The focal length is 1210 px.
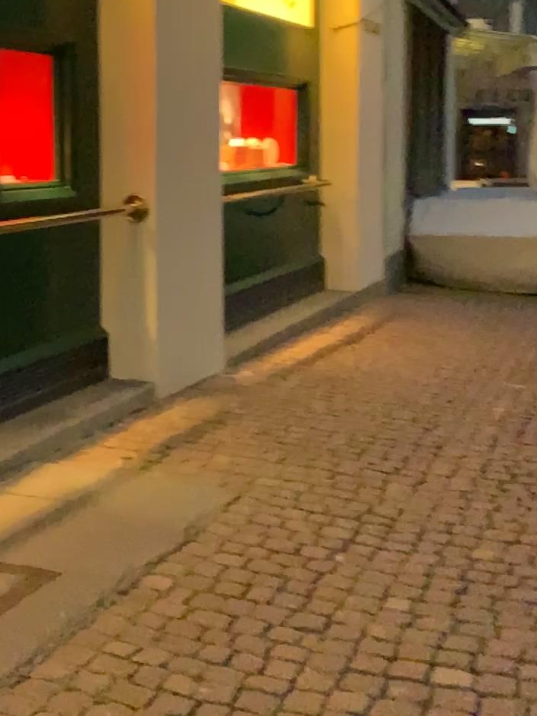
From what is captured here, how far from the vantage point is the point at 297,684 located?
3108mm

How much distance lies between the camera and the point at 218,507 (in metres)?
4.41

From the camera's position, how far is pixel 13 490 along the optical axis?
4.44m

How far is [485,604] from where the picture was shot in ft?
12.0

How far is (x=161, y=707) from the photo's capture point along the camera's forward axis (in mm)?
2945

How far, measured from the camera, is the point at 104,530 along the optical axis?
409 cm
